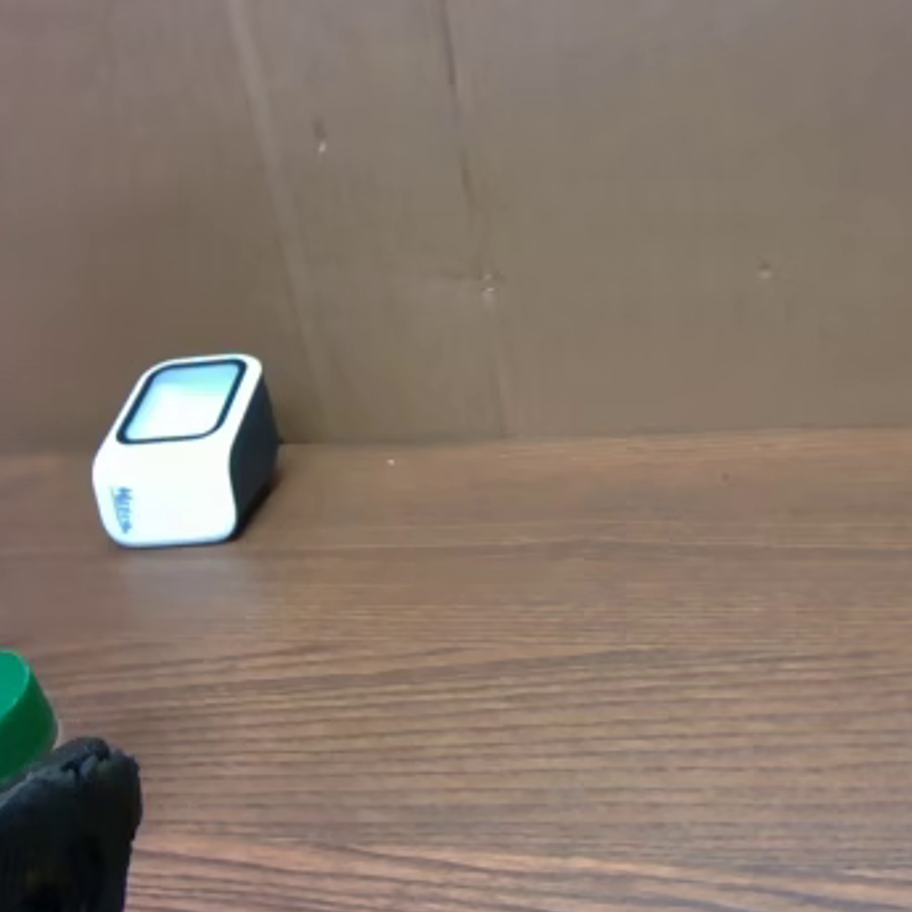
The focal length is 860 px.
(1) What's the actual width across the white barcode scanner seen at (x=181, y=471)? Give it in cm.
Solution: 11.2cm
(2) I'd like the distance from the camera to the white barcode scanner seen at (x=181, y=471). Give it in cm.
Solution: 53.2cm
